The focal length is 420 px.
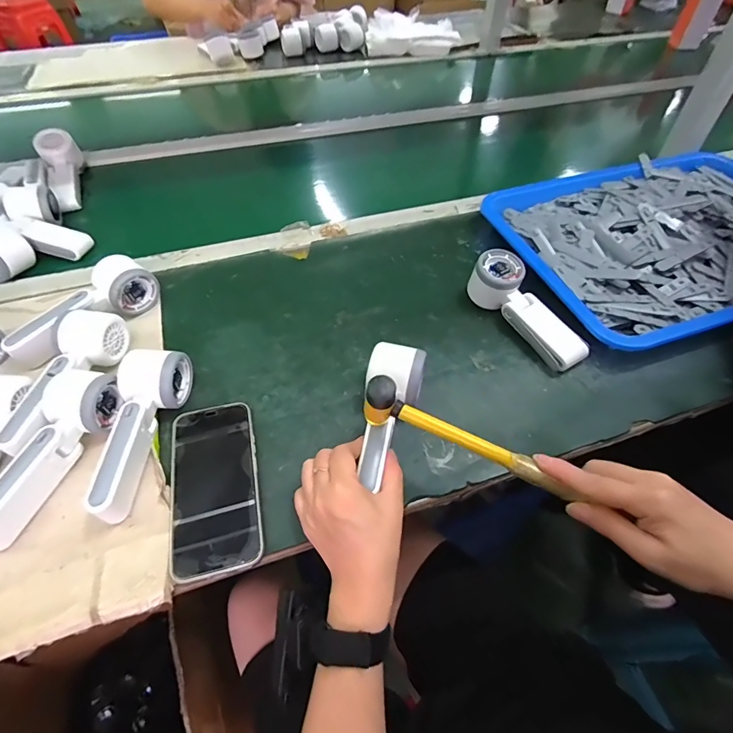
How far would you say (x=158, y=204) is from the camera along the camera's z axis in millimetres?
929

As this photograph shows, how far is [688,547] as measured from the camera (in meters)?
0.27

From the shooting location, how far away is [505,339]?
0.51m

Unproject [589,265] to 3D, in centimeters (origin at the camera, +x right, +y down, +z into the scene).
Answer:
(28.5, -12.9, 53.7)

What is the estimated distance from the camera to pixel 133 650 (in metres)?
0.78

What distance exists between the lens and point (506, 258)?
518mm

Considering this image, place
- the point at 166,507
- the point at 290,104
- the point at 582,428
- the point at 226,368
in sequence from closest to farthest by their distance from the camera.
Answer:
the point at 166,507 < the point at 582,428 < the point at 226,368 < the point at 290,104

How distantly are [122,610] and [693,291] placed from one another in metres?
0.68

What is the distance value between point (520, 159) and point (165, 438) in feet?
5.83

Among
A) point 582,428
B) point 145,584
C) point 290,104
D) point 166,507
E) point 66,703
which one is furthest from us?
point 290,104

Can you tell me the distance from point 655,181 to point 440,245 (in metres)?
0.35

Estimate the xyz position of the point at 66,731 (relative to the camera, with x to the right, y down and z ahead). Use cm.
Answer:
(-50.0, 60.6, 69.9)

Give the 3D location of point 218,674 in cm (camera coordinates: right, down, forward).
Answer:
(-20.9, 43.4, 59.2)

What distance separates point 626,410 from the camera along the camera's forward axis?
0.45 m

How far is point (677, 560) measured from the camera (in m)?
0.28

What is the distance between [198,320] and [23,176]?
1.364 ft

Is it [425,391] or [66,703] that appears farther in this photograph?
[66,703]

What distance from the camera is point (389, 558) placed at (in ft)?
1.05

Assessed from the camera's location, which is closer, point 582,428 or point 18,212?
point 582,428

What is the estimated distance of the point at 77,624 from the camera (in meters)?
0.33

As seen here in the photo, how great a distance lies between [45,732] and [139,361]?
70.4cm

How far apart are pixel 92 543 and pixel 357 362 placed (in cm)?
30.3

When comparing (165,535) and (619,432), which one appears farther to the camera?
(619,432)
